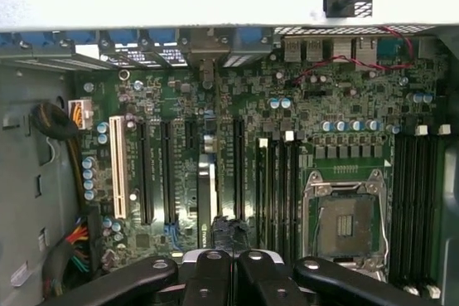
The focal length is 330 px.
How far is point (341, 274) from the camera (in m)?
0.092
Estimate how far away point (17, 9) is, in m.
0.123
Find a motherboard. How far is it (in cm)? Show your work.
Position in the image: (277, 144)
Edge pixels: (83, 171), (396, 154)
Span in pixels = sqrt((396 - 83)^2 + (171 - 154)^2) = 313 px
Real span: about 27.3 cm
Distance from the camera = focal length * real span / span in pixels = 330 * 27.3 / 313 = 28.8 cm
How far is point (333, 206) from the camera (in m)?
0.291
